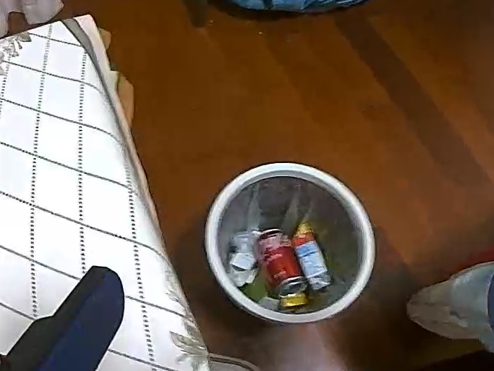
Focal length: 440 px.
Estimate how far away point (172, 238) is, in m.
0.866
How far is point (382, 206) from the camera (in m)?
1.007
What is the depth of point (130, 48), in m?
1.105
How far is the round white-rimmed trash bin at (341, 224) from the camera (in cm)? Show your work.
Real size ≈ 25.0 cm
Edges: (205, 243), (374, 243)
Apparent size = 374 - 205 = 169 px
Depth = focal length * real size / apparent size = 440 * 25.0 / 169 = 65.1 cm
